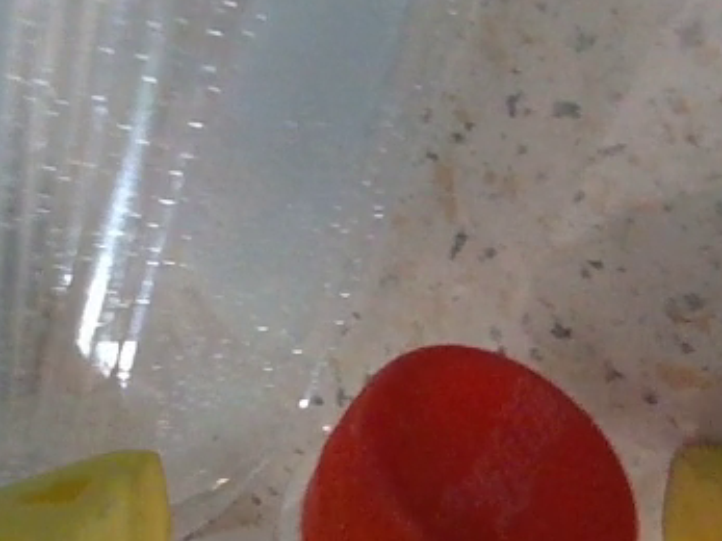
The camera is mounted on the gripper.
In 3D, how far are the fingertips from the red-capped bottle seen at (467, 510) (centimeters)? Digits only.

1.9

